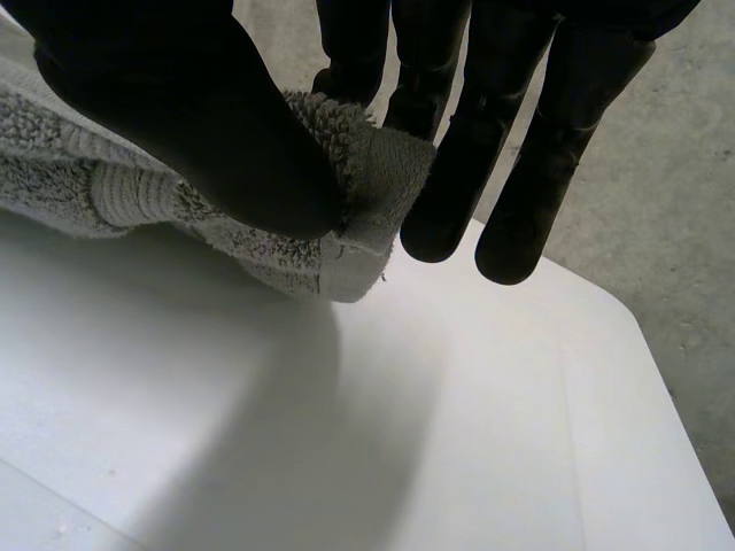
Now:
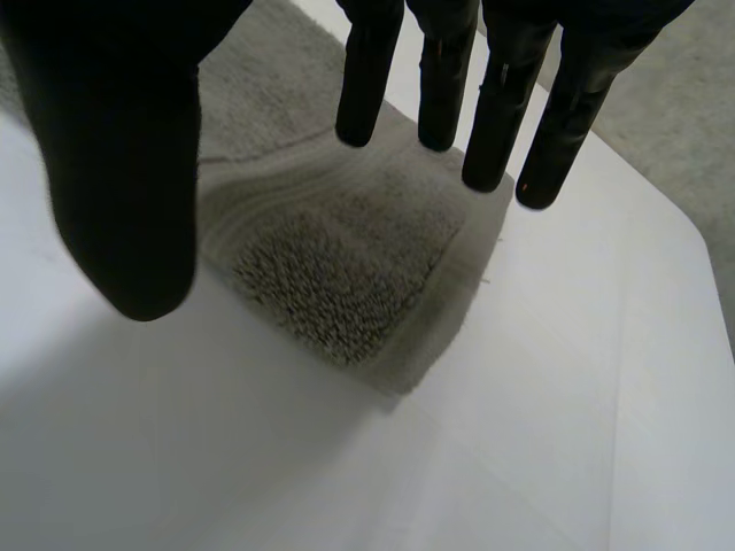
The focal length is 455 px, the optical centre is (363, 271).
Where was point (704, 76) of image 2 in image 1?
[584, 176]
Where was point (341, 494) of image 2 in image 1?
out of view
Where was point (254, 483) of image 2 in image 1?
out of view
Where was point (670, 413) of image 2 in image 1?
out of view
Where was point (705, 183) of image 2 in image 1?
[617, 262]
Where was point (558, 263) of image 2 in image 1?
[496, 410]
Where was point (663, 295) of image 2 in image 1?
[607, 401]
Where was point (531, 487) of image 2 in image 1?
out of view
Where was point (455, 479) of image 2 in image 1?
out of view
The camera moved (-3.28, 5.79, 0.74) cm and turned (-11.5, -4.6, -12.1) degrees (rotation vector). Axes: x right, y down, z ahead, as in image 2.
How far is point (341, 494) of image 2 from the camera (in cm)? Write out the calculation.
Match in image 1: out of view, so can't triangulate
Depth by eye: about 14.1 cm
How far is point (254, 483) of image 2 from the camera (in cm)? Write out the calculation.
Match in image 1: out of view, so can't triangulate
Depth by eye: about 13.0 cm
